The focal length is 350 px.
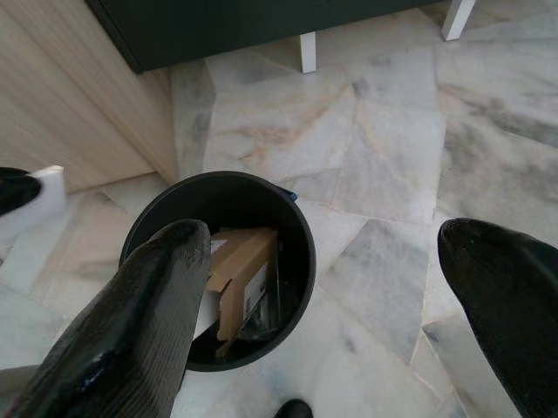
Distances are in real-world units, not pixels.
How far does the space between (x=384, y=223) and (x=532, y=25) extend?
2.243 ft

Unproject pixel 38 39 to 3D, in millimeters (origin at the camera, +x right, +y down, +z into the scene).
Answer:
(-302, -209, 444)

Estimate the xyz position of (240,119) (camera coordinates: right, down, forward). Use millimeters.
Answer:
(-100, -222, 915)

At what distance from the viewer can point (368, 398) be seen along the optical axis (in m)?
0.66

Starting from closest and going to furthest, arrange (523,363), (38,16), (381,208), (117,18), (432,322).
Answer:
(523,363), (38,16), (117,18), (432,322), (381,208)

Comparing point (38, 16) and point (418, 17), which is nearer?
point (38, 16)

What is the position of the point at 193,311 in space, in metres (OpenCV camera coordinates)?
(-0.022, 0.028, 0.092)

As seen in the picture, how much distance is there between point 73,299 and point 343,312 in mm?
613

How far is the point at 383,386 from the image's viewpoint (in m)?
0.66

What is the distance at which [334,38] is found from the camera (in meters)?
0.97

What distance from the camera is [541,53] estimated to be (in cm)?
89.7

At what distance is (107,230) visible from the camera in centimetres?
86.2

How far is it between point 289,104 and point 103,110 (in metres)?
0.48

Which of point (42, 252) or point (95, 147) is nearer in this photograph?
point (95, 147)

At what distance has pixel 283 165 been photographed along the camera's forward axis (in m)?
0.86

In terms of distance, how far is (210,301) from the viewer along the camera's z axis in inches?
18.63

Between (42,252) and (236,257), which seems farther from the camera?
(42,252)

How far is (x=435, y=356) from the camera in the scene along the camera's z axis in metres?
0.68

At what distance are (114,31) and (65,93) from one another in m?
0.17

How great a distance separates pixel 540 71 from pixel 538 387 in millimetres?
1078

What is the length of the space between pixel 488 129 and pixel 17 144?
3.230ft

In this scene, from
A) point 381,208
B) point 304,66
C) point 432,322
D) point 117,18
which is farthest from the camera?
point 304,66

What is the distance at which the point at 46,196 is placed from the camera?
224 mm
